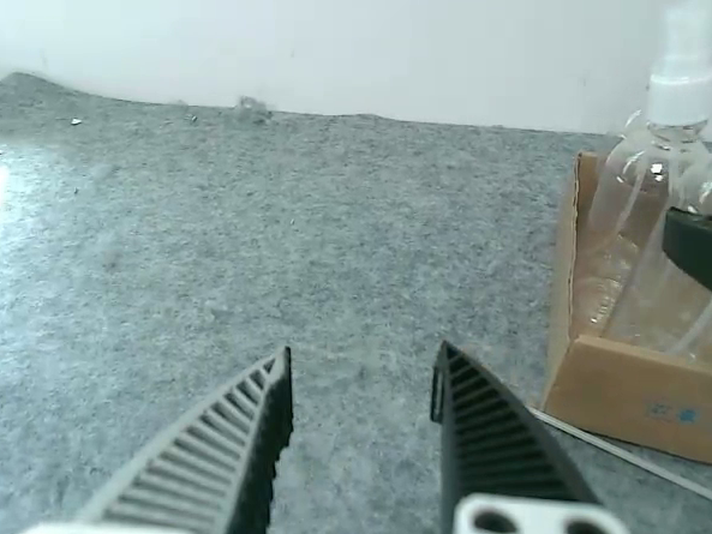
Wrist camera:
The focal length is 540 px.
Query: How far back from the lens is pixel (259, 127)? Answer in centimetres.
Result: Approx. 53.4 centimetres.
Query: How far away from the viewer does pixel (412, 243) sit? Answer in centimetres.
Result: Approx. 39.9 centimetres.
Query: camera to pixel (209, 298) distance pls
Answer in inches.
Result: Approx. 14.0 inches.
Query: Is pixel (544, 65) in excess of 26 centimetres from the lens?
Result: Yes.
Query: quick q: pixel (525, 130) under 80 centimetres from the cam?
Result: Yes.
